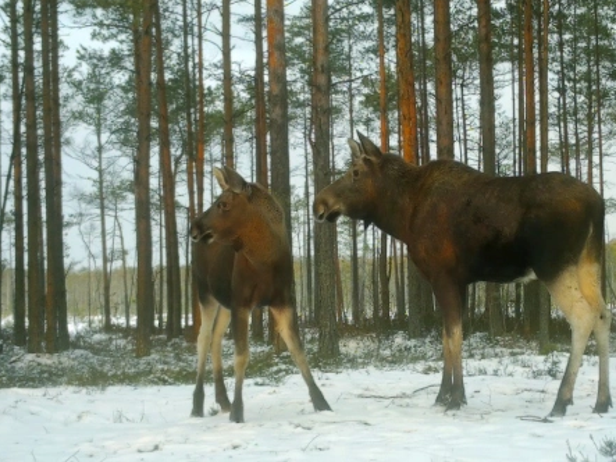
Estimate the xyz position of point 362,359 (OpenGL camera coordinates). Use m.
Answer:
(1.08, -2.55, -14.86)

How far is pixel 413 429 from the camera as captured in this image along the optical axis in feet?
20.2

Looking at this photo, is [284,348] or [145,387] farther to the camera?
[284,348]

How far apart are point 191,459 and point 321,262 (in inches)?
377

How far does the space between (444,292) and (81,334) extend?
32.3 m

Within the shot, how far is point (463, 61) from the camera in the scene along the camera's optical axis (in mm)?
29694

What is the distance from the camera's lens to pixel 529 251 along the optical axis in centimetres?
691

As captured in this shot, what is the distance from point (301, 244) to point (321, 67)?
131ft

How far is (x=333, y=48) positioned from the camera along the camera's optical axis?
3190 cm

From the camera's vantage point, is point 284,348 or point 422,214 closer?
point 422,214

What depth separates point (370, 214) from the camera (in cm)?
813

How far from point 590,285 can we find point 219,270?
12.2ft

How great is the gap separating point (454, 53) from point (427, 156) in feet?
14.4

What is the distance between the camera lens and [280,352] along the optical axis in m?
17.0

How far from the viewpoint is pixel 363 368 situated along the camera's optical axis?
40.7 ft

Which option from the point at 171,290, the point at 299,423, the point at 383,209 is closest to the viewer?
the point at 299,423

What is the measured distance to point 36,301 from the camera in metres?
22.3

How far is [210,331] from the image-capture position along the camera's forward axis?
8.47 metres

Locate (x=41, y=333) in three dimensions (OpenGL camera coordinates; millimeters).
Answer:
(-7817, -3001, -22788)

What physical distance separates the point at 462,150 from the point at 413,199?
2628 cm

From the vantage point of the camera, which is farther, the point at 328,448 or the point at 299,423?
the point at 299,423

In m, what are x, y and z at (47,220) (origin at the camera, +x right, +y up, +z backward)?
(-8.04, 0.33, -24.02)

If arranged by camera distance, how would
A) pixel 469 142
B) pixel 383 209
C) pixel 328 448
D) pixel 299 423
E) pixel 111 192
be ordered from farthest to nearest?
1. pixel 111 192
2. pixel 469 142
3. pixel 383 209
4. pixel 299 423
5. pixel 328 448
